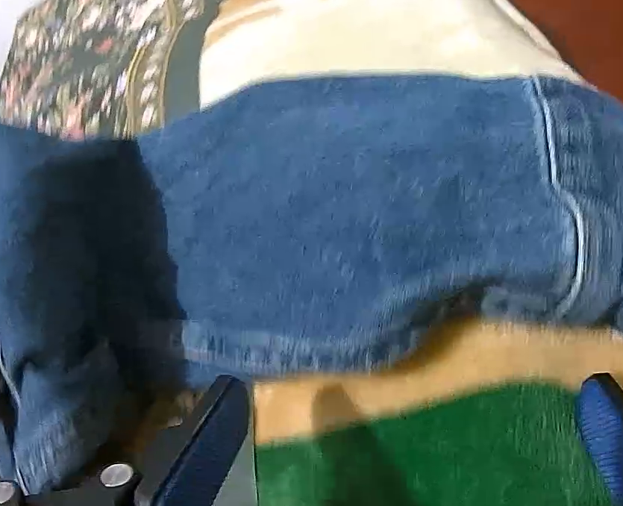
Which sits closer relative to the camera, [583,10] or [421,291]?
[421,291]

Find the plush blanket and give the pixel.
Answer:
[422,494]

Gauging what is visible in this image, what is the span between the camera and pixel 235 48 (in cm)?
22.4

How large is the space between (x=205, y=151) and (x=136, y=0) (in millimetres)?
365

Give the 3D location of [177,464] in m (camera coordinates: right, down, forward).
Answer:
(-0.026, 0.038, 0.076)

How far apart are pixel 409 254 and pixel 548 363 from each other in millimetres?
56

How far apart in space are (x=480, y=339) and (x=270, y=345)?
72 millimetres

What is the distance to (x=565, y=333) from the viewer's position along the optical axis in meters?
0.127

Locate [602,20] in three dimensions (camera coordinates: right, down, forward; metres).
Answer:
(0.538, -0.461, 0.671)

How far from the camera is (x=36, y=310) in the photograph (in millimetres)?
141

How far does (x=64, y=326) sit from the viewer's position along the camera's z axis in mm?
151

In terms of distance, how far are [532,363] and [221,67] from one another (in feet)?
0.650

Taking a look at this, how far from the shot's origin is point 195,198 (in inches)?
7.06

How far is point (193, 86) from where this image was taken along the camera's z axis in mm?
227

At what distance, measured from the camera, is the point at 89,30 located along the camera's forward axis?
451 millimetres

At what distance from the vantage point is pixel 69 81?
1.276 feet

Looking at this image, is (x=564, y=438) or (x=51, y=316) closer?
(x=564, y=438)

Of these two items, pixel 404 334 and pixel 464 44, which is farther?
pixel 464 44
